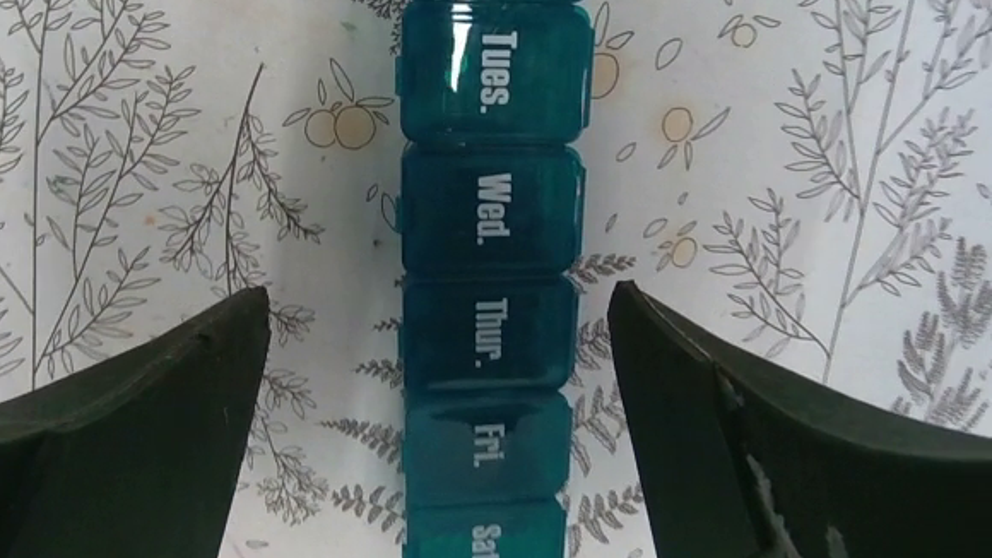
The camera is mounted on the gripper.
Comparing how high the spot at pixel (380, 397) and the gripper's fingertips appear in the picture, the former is lower.
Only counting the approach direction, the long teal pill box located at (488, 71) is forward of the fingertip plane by 0.028 meters.
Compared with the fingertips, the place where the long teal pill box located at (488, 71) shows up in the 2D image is higher.
